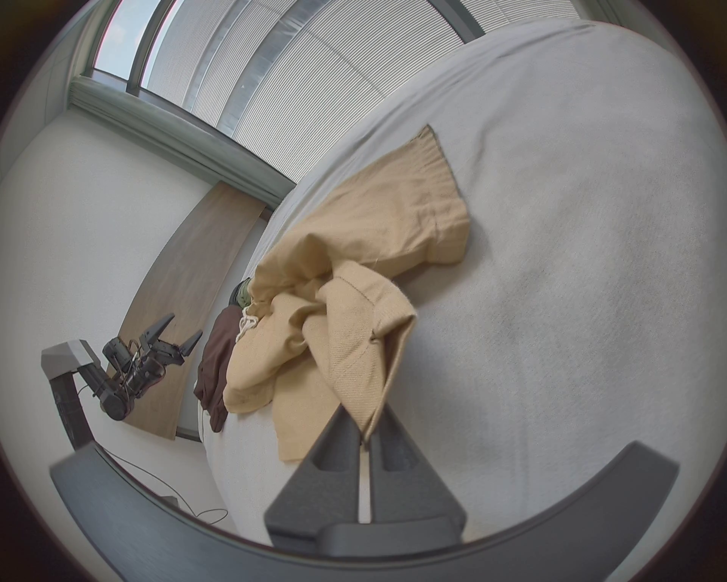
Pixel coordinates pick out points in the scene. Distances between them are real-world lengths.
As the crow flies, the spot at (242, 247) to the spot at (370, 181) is 1.160 m.
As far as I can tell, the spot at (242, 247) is 1.082 m from the camera.
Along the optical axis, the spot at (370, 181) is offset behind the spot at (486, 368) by 0.129 m.
